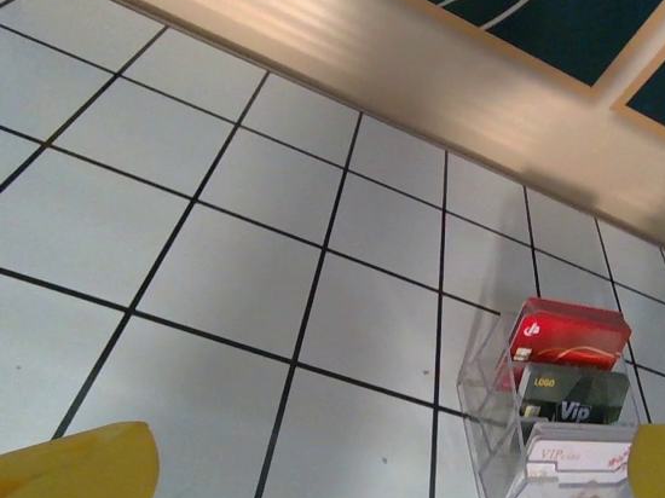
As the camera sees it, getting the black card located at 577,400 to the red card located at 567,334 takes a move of 1 cm left, 4 cm up and 0 cm back.
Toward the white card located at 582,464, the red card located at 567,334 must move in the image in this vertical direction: down.
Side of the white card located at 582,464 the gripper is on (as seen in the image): left
